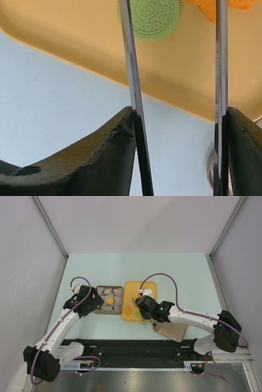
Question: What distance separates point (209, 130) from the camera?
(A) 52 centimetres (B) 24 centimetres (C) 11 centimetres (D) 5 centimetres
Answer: B

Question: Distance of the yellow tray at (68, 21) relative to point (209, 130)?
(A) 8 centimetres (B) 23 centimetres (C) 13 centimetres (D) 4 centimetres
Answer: C

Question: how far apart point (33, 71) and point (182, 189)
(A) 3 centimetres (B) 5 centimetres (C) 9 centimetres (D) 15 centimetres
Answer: D

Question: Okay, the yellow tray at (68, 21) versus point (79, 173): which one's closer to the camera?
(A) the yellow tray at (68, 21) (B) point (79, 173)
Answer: B

